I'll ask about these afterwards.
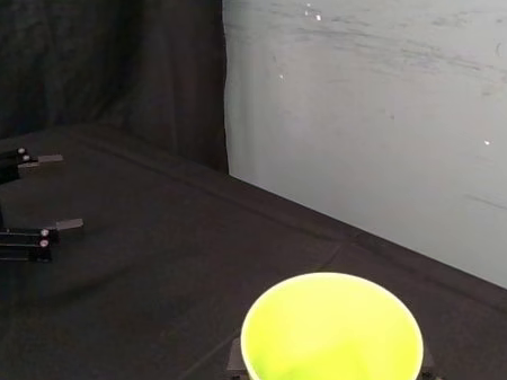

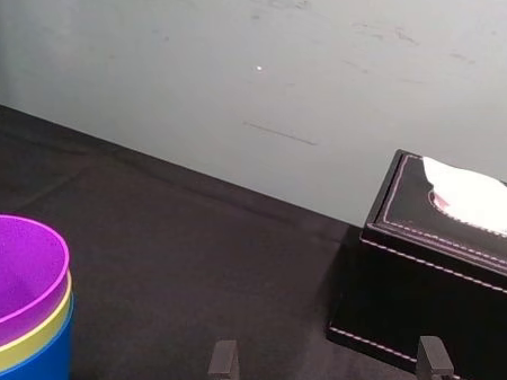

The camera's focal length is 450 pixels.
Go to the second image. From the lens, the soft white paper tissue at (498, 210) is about 26 centimetres away.
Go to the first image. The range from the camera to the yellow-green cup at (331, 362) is 18 centimetres.
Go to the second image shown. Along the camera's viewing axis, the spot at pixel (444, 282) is 23 centimetres out.
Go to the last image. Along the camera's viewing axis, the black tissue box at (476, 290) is 23 centimetres out.
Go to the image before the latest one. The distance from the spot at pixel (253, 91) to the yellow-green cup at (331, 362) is 79 centimetres.
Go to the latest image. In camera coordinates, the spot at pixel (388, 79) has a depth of 58 centimetres.
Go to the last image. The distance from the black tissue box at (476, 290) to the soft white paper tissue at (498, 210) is 6 centimetres.
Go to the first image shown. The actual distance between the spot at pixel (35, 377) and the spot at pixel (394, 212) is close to 60 centimetres.
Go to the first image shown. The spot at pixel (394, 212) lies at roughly 76 centimetres from the camera.
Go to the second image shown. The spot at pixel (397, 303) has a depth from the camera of 25 centimetres.
